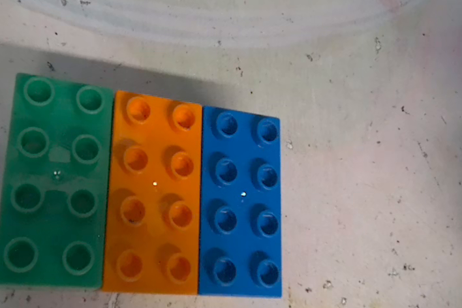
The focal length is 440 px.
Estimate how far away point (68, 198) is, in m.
0.136
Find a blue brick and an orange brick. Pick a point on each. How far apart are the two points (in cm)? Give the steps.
Blue brick: pixel (239, 264), depth: about 15.3 cm
Orange brick: pixel (156, 131), depth: about 15.4 cm
Difference across the image: about 5.2 cm
Depth difference = 15.4 - 15.3 = 0.1 cm
Straight-line distance = sqrt(difference across the image^2 + depth difference^2) = sqrt(5.2^2 + 0.1^2) = 5.2 cm
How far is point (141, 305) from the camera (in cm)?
17.8
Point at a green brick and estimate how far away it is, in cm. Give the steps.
Pixel: (52, 218)
Opposite edges: (46, 287), (66, 81)
Size in pixels = sqrt((66 - 46)^2 + (287 - 81)^2) = 207 px
True size: about 6.3 cm
Depth = focal length * true size / size in pixels = 440 * 6.3 / 207 = 13.4 cm
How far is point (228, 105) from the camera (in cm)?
20.8
